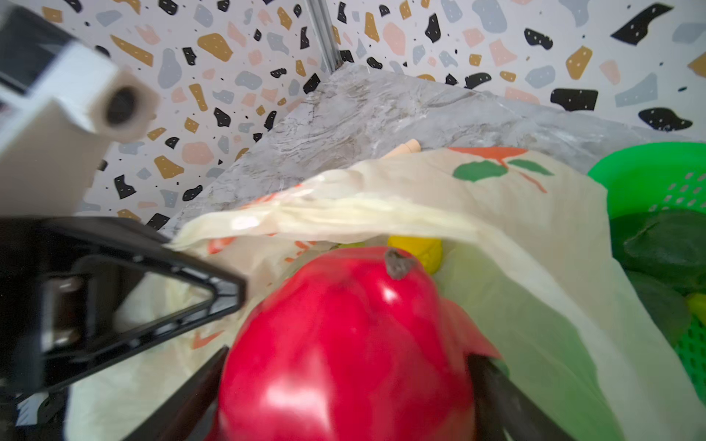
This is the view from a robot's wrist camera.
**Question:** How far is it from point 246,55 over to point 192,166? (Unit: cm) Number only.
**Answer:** 25.7

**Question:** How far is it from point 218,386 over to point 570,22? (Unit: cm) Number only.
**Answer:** 50.8

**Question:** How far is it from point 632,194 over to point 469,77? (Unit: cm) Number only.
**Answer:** 33.2

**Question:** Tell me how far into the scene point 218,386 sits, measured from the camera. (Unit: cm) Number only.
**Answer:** 7.9

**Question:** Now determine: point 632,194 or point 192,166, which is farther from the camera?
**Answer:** point 192,166

